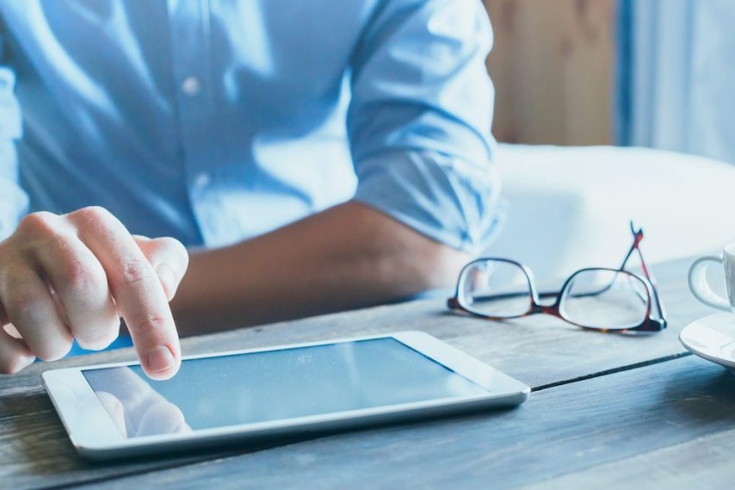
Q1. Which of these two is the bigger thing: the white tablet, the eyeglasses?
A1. the white tablet

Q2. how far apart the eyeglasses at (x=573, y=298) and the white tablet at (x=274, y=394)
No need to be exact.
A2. about 26cm

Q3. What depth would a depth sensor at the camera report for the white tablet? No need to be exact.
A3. about 63cm

